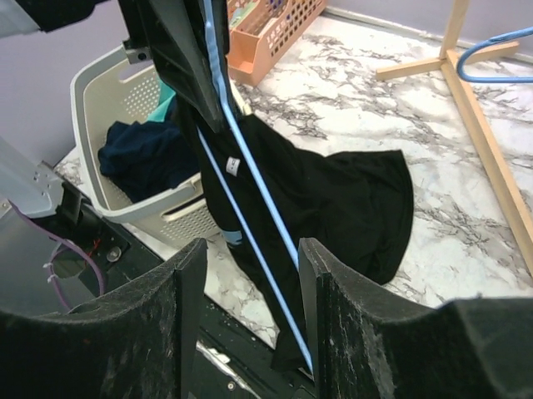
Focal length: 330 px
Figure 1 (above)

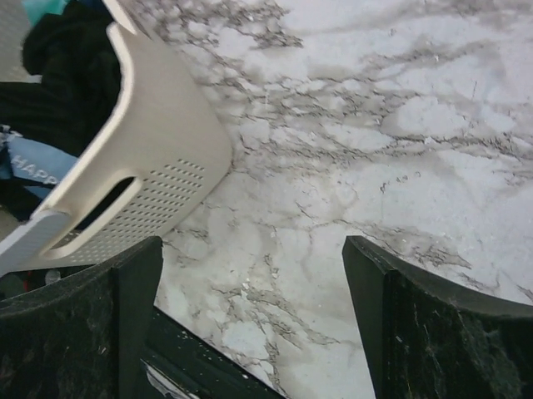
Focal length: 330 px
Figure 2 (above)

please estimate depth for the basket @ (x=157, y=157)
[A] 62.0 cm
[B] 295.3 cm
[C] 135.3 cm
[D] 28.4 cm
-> [D]
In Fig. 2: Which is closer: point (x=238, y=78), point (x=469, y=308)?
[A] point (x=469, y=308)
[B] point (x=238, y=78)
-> [A]
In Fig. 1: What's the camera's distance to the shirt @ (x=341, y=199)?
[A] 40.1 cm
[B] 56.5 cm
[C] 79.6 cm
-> [B]
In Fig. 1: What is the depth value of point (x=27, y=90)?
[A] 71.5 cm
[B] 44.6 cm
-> [A]
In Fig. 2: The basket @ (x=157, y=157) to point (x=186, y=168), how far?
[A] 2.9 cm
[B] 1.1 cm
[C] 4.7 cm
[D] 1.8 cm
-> [C]
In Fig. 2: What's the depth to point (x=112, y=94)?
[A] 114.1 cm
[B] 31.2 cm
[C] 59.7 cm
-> [B]
